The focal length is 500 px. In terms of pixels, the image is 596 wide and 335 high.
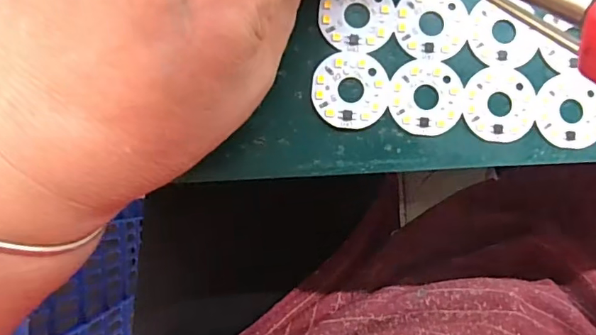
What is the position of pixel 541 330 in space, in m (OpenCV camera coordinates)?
(0.138, 0.092, 0.267)

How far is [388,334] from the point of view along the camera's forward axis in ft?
0.892

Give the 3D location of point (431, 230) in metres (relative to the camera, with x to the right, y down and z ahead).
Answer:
(0.096, 0.044, 0.343)

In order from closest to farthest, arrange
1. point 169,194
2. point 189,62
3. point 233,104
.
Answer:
point 189,62
point 233,104
point 169,194

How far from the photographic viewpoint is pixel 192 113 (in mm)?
148

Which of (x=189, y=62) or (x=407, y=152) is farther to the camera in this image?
(x=407, y=152)

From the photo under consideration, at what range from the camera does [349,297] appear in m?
0.308

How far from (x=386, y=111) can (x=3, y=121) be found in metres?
0.126

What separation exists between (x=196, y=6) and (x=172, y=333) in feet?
0.897

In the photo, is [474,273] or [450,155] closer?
[450,155]

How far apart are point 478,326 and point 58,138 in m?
0.222

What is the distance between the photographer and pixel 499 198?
1.157 feet

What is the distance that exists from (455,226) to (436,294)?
0.079 meters

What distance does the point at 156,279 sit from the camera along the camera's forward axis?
350mm

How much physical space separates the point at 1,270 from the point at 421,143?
146 mm

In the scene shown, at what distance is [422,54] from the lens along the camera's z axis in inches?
7.76

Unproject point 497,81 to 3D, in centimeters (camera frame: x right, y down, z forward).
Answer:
(8.3, -3.5, 19.4)

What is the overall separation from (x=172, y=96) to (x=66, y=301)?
55.6 cm

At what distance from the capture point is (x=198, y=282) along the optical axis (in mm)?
355

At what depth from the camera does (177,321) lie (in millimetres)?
351

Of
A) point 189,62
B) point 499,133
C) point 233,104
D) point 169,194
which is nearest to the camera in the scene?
point 189,62

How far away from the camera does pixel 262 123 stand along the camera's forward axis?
0.664 ft

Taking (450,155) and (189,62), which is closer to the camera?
(189,62)
